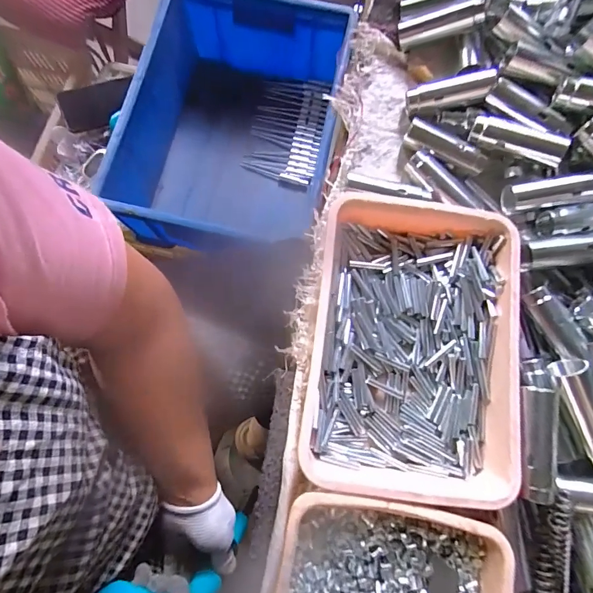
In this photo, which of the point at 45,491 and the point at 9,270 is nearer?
the point at 9,270

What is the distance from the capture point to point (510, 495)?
0.747ft

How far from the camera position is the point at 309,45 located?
2.048 feet

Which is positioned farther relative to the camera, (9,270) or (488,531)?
(488,531)

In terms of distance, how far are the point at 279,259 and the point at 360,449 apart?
43.7 cm

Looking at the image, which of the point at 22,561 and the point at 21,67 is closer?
the point at 22,561

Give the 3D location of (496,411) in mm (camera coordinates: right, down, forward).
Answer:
(140, 81, 262)

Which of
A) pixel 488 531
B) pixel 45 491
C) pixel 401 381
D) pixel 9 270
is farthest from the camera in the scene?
pixel 401 381

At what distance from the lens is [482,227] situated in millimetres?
280

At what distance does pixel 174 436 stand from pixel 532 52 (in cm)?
45.8

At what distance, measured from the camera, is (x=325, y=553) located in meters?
0.239

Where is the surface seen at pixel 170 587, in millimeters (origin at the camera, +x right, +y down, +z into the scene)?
(-130, 298, 381)

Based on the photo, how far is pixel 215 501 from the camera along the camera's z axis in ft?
1.351

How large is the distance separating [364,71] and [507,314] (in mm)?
240

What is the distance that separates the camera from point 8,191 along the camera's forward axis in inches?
6.97

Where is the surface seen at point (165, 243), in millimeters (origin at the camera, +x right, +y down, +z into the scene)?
(-213, -86, 604)

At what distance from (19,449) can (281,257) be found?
50.6 cm

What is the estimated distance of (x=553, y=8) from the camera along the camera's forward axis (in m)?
0.295

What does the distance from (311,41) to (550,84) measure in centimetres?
44.6

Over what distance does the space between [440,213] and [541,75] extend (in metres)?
0.146

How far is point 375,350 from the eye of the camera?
0.276m

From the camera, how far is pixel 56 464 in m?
0.208

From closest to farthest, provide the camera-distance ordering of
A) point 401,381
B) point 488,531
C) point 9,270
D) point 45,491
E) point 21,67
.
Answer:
point 9,270 < point 45,491 < point 488,531 < point 401,381 < point 21,67
